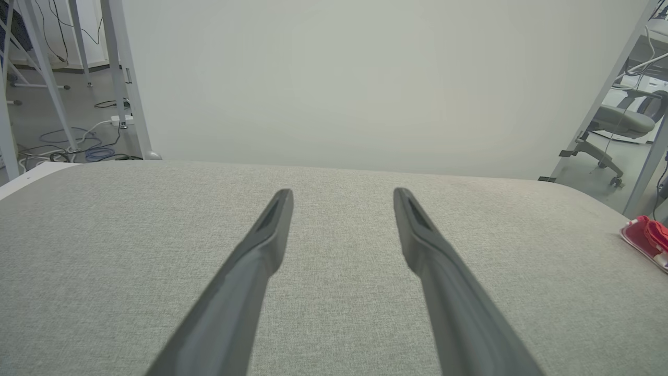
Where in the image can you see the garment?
(647,237)

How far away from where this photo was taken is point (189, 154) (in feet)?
2.263

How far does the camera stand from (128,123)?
1.428 m

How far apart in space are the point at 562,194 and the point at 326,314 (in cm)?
59.8

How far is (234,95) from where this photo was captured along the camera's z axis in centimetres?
61.5

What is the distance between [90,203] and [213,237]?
0.178 m

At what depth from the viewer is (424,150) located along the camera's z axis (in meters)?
0.713

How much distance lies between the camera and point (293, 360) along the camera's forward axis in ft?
0.620

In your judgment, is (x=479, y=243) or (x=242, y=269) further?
(x=479, y=243)

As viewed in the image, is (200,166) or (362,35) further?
(362,35)

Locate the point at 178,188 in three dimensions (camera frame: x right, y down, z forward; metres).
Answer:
(-0.215, 0.013, 0.353)

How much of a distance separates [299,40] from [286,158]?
11.60 inches

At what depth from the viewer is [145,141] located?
667 millimetres

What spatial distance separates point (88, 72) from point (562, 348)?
313.1 centimetres

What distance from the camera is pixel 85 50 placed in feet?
6.563

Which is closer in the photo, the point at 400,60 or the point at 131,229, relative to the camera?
the point at 131,229

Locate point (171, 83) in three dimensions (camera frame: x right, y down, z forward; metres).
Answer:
(-0.381, -0.228, 0.593)

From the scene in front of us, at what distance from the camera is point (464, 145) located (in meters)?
0.711
